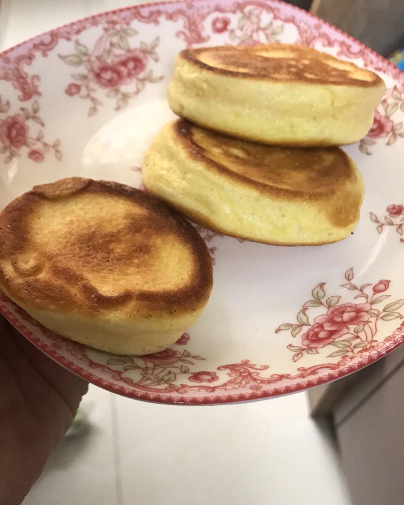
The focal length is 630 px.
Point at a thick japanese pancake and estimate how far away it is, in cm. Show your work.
Location: (254, 186)
Edge pixels: (144, 161), (359, 208)
Size in the image = √((359 - 144)² + (208 - 161)²) = 220 px
Actual size ≈ 8.8 cm
Depth = focal length × actual size / size in the image = 630 × 8.8 / 220 = 25.2 cm
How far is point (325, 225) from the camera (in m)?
0.251
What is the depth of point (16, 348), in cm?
28.3
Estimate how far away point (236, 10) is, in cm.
31.3
